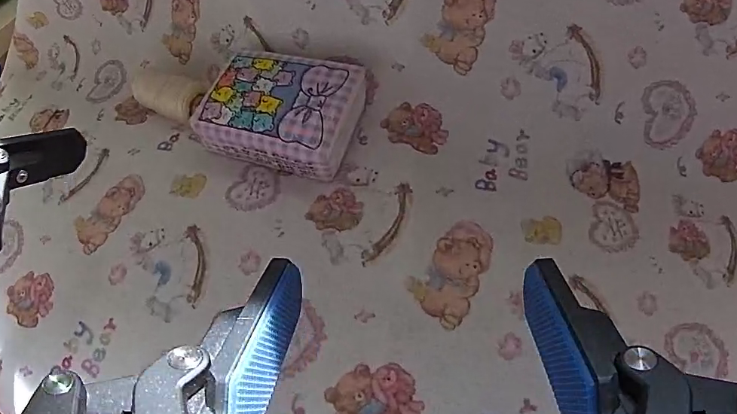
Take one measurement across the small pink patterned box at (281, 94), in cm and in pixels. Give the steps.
True span ≈ 5.4 cm
Edges: (263, 164), (292, 56)
Span in pixels = sqrt((292 - 263)^2 + (164 - 56)^2) = 112 px
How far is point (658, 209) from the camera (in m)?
0.20
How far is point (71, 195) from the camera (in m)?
0.20
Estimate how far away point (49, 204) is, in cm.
19.0
